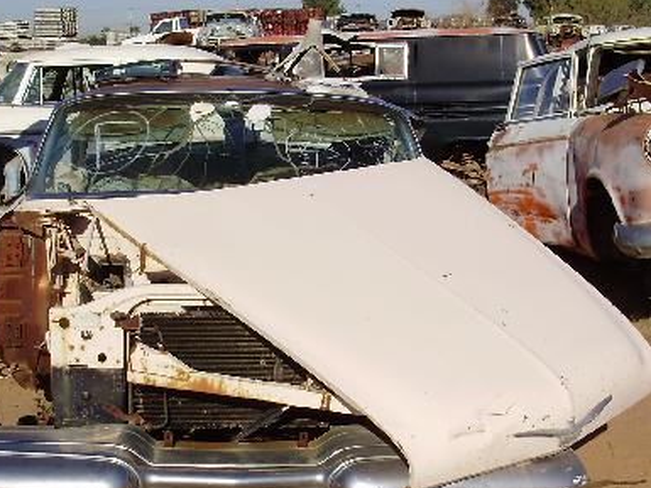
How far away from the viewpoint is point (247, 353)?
3.51 m

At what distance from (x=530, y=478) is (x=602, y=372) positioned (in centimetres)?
43

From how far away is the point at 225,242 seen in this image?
3.53m

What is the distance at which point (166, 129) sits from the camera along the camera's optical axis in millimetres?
4414

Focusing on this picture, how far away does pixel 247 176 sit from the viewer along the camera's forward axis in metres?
4.27

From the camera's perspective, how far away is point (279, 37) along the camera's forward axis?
618 inches

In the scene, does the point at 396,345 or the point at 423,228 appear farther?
the point at 423,228

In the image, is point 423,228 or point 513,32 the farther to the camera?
point 513,32

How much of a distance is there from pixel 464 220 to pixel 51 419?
72.2 inches

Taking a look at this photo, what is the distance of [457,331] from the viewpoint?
10.7 feet

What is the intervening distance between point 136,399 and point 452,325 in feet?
3.87

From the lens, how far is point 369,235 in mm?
3733

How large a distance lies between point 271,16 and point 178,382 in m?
27.9

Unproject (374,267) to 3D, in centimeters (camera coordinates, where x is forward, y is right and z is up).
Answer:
(354, 17, -9)

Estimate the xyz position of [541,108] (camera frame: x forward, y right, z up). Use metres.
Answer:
(7.58, 1.61, 1.01)

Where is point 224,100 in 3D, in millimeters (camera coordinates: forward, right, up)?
(4476, -462, 651)

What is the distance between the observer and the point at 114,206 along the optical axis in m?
3.67

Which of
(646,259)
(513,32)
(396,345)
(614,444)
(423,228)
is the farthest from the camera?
(513,32)

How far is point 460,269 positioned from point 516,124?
4.45 meters

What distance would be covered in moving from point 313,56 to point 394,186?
4918mm

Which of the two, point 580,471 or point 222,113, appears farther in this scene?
point 222,113

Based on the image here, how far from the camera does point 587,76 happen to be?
703 centimetres

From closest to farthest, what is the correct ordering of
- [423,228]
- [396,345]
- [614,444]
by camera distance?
[396,345]
[423,228]
[614,444]
